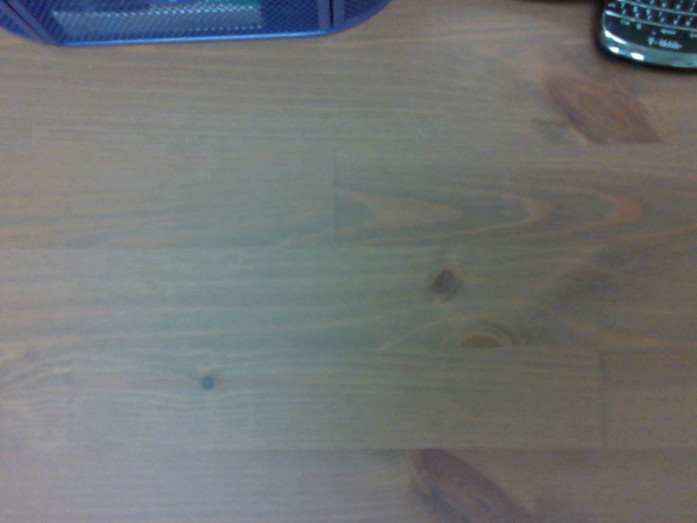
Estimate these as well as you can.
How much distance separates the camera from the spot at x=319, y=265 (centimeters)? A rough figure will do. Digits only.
40
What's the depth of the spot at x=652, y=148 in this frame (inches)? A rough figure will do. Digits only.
16
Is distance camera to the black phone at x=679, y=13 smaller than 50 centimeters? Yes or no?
yes
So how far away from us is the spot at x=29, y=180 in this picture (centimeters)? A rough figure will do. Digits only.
40
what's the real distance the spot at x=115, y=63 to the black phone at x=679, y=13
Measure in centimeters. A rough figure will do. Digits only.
27
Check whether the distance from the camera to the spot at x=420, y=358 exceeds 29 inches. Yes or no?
no
